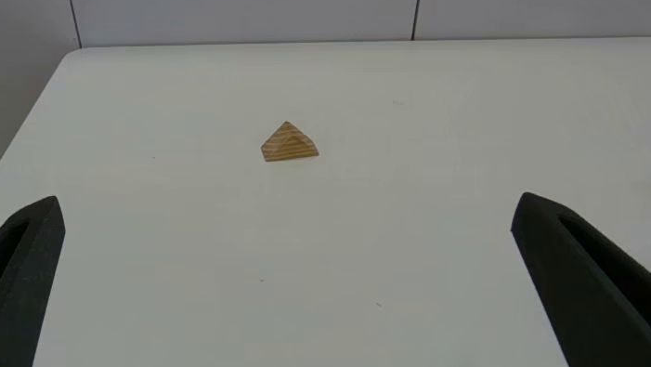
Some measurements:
Need the closer of the spot at pixel (x=437, y=285) and the spot at pixel (x=499, y=160) to the camera.
the spot at pixel (x=437, y=285)
Which is closer to the camera if you compare the spot at pixel (x=445, y=294) and the spot at pixel (x=314, y=94)?
the spot at pixel (x=445, y=294)
Determine the distance from the spot at pixel (x=314, y=94) to the spot at pixel (x=499, y=160).
around 0.197 metres
Given the spot at pixel (x=464, y=40) and the spot at pixel (x=128, y=243), return the one closer to the camera.
the spot at pixel (x=128, y=243)
